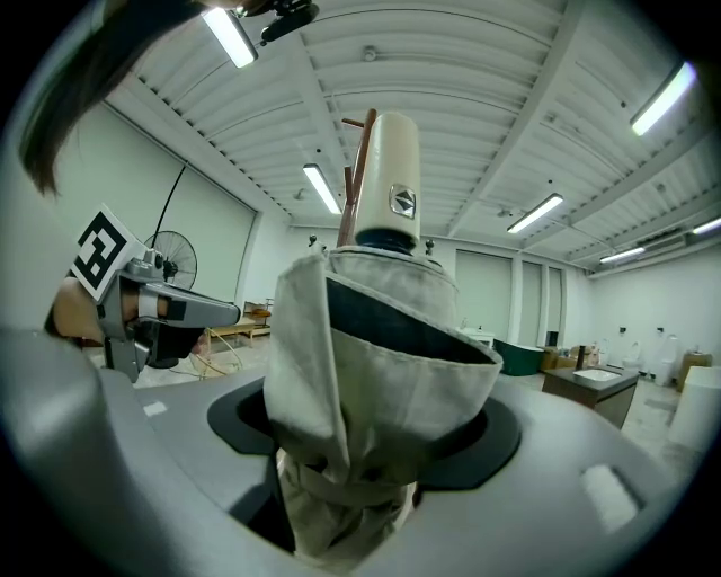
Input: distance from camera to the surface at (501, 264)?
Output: About 10.3 feet.
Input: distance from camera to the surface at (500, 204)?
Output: About 6.8 feet.
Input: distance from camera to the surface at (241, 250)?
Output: About 9.6 feet.
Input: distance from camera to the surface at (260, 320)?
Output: About 10.4 feet.
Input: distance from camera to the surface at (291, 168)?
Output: About 7.2 feet.
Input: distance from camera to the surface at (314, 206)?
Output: About 10.9 feet.
